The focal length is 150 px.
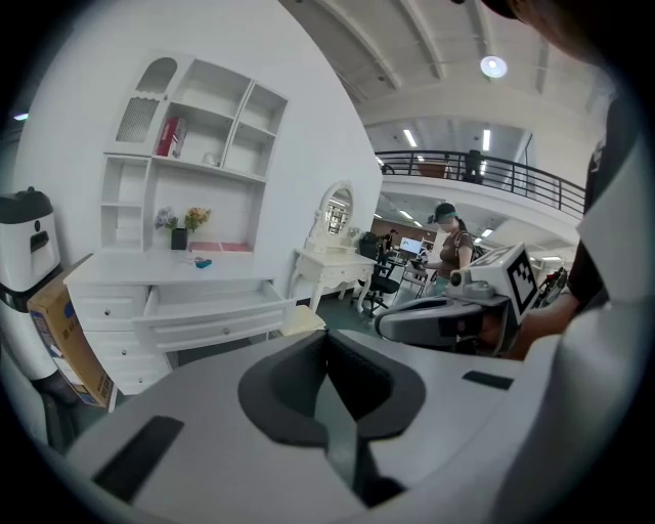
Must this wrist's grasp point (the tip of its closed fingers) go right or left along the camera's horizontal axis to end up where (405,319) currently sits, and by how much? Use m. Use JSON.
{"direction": "right", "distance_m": 0.058}

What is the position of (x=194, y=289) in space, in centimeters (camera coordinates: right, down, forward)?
(-61.7, 14.4, 59.3)

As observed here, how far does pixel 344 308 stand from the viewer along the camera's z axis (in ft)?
7.114

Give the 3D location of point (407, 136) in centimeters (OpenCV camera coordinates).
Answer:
(231.2, -345.8, 337.7)

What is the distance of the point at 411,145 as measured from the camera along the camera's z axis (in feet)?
11.631

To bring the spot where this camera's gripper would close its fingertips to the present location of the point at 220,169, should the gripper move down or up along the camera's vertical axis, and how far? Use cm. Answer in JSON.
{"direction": "up", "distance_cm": 57.3}

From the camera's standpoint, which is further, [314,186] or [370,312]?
[370,312]

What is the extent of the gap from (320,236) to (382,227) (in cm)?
423.5

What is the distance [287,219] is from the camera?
4.648 feet

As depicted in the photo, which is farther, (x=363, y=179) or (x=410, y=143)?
(x=410, y=143)

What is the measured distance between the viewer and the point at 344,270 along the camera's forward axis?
1532 mm

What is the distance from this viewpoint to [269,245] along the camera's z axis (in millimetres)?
1374

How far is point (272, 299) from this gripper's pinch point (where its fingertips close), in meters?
0.724

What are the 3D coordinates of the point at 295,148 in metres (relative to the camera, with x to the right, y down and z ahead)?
(-0.279, -1.004, 1.220)

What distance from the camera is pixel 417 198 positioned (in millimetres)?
3994

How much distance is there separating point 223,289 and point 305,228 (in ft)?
3.503

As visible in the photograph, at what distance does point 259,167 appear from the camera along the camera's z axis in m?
1.005

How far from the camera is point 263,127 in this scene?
0.946m

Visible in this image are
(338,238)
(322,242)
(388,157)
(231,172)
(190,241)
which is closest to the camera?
(231,172)

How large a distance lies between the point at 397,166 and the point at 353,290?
405.0cm

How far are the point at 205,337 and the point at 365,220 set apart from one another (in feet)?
7.771

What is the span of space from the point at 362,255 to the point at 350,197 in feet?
2.848

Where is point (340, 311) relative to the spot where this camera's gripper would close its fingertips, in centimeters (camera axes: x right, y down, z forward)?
(19.1, 68.2, 195.9)

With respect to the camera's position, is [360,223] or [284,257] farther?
[360,223]

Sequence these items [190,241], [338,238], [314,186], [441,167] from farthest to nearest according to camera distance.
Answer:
1. [441,167]
2. [338,238]
3. [314,186]
4. [190,241]

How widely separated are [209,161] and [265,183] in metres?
0.384

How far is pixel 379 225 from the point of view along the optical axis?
5.340 metres
